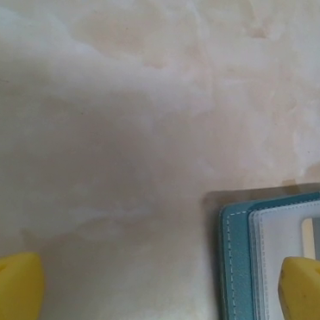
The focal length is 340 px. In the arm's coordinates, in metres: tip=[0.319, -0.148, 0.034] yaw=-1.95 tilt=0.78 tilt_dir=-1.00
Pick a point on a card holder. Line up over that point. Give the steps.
Card holder: at (238, 283)
Where the gripper would land: (129, 259)
Gap right in the picture ≈ 0.043 m
Gap up in the picture ≈ -0.011 m
Picture right, in the arm's axes = (cos(yaw), sin(yaw)) = (cos(-1.95), sin(-1.95)) = (-0.370, -0.929)
Picture up, in the arm's axes = (-sin(yaw), cos(yaw)) = (0.929, -0.370)
Move = gap right × picture right + gap up × picture up = 0.043 × (-0.370, -0.929) + (-0.011) × (0.929, -0.370) = (-0.026, -0.036) m
Goal = tip + move = (0.319, -0.148) + (-0.026, -0.036) = (0.293, -0.184) m
Distance to move = √((-0.026)² + (-0.036)²) = 0.044 m
Lined up before moving (within 0.02 m)? 0.044 ≥ 0.02, so no
